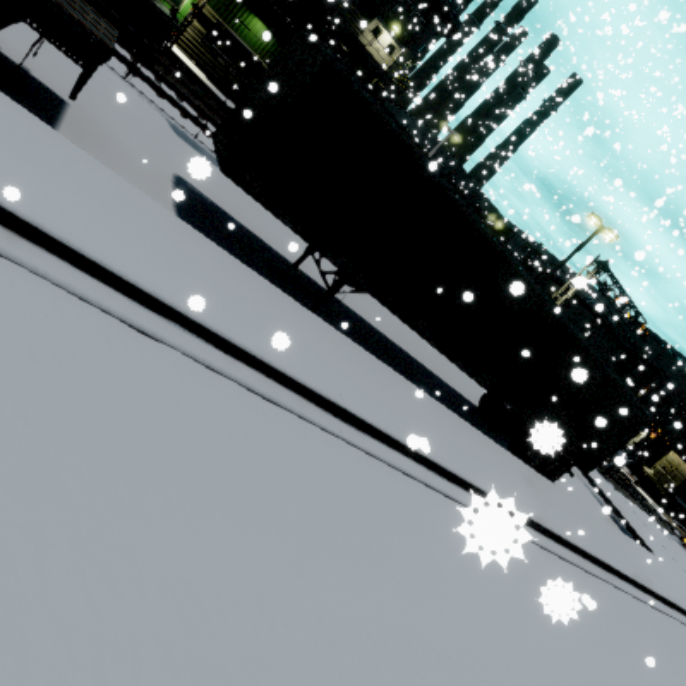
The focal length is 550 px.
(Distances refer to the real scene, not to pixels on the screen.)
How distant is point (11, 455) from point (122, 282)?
2672mm

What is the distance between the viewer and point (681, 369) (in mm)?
78623

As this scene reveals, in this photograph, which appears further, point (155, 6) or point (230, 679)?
point (155, 6)

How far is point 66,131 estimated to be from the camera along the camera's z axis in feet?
29.6

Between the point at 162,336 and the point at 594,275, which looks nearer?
the point at 162,336

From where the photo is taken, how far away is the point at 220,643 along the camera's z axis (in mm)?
3759

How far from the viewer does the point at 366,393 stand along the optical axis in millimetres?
9146

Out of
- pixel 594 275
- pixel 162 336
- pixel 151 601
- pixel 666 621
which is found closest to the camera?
pixel 151 601

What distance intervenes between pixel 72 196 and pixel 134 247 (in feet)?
2.85

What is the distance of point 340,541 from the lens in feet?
18.9

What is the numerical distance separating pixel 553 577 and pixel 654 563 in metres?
12.5

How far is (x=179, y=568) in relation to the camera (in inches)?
156

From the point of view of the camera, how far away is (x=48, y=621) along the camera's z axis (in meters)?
3.04

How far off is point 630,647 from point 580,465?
24.7ft

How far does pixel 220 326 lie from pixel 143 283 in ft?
3.46

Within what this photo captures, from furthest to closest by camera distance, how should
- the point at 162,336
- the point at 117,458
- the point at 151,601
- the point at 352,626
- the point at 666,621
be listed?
1. the point at 666,621
2. the point at 162,336
3. the point at 352,626
4. the point at 117,458
5. the point at 151,601

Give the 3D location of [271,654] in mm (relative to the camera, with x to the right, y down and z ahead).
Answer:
(-504, 2225, 4028)

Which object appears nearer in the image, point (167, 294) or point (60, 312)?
point (60, 312)

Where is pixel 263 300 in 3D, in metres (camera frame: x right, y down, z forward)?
(-1.24, -0.67, 8.65)

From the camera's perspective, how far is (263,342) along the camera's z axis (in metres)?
7.43

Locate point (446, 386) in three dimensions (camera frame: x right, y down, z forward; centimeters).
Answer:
(335, 138, 1758)

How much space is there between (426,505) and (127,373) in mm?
5029

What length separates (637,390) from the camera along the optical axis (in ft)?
223
